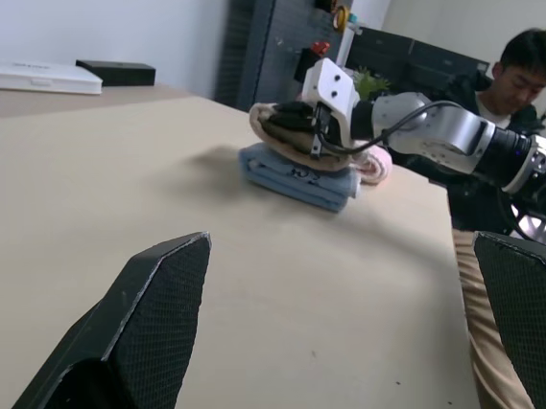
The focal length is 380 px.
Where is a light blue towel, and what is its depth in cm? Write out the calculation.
Location: (327, 191)
Edge pixels: (239, 160), (356, 193)
Size in pixels = √((356 − 239)² + (193 − 160)²) = 122 px
Physical size ≈ 15.5 cm
Distance = focal length × physical size ÷ size in pixels = 380 × 15.5 ÷ 122 = 48.3 cm
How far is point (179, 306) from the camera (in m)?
0.082
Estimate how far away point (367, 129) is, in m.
0.426
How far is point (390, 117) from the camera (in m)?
0.409
